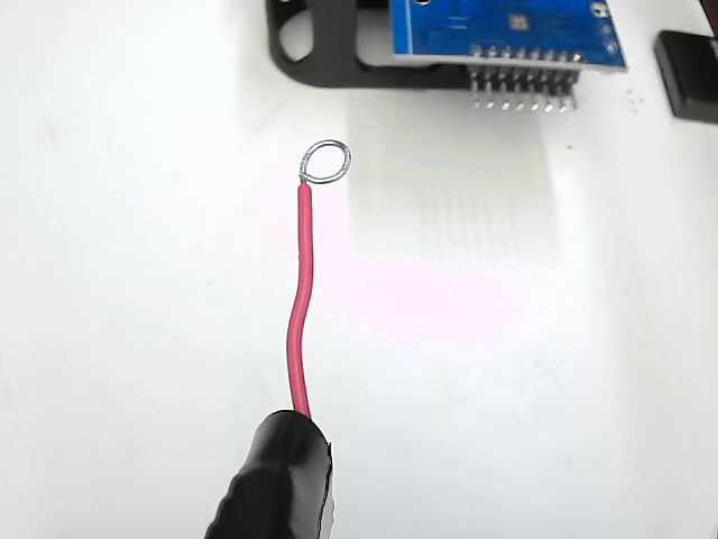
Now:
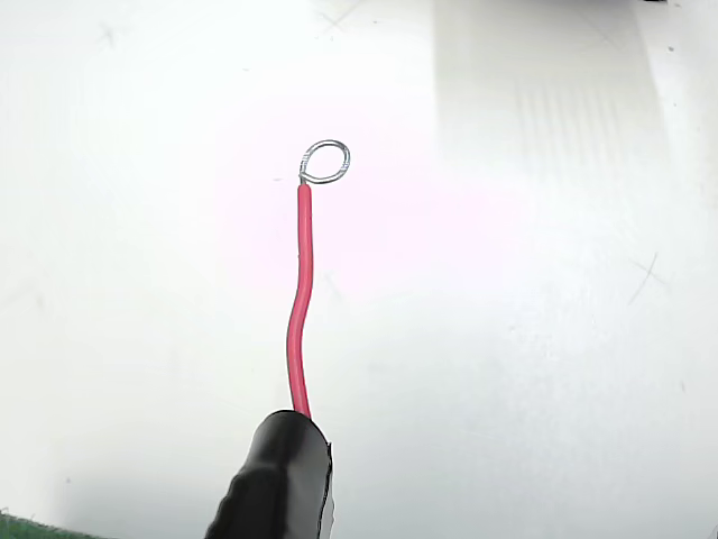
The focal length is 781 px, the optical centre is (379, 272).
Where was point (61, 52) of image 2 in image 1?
out of view
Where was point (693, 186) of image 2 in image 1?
[583, 281]
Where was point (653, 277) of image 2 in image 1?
[542, 367]
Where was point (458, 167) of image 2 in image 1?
[367, 270]
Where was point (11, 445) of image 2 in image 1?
out of view
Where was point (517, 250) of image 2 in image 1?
[420, 346]
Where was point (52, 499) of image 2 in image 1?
out of view
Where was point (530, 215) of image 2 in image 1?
[431, 313]
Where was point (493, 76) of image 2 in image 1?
[401, 181]
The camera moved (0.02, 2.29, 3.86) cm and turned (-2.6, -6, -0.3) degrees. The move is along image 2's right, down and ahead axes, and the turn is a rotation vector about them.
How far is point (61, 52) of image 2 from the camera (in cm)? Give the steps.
Same point in image 1: out of view, so can't triangulate
Depth by eye ≈ 32.5 cm
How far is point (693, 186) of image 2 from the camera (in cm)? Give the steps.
Same point in image 1: (583, 281)
Lens distortion: too large to triangulate
Depth by eye ≈ 27.2 cm
